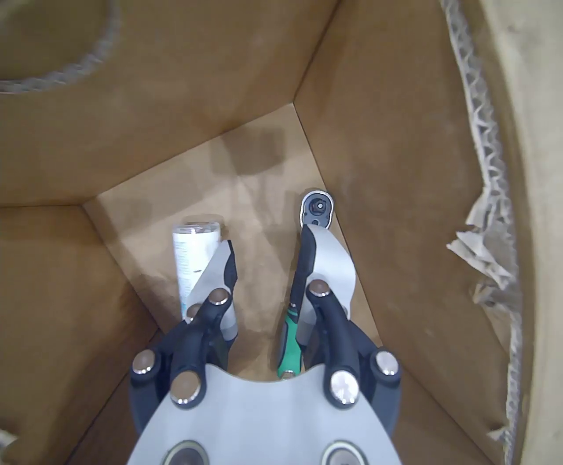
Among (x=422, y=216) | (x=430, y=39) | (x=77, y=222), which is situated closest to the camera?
(x=430, y=39)

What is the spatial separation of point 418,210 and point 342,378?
0.085 metres

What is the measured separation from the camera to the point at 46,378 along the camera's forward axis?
0.107 m

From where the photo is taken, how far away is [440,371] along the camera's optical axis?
145 mm

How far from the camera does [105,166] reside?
140 millimetres

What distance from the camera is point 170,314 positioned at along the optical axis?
218 millimetres

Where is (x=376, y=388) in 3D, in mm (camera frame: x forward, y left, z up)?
(60, -30, -45)

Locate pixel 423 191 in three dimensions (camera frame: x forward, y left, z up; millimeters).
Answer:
(94, -67, 18)

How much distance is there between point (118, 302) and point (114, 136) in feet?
0.475

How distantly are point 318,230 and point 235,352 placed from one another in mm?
189

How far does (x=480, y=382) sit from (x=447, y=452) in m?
0.088

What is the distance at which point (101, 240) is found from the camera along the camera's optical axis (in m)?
0.194

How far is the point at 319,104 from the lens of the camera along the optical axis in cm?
14.5

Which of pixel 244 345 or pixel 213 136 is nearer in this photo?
pixel 213 136

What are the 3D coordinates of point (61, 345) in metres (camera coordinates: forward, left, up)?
(0.124, 0.133, -0.070)

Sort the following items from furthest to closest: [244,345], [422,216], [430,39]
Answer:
[244,345]
[422,216]
[430,39]

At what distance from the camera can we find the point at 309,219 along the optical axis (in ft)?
0.638

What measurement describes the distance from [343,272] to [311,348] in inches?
1.38

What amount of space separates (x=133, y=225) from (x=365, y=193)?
20.2 centimetres

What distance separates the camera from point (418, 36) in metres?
0.063

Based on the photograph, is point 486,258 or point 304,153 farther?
point 304,153

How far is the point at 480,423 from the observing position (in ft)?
0.391

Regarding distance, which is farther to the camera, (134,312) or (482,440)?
(134,312)
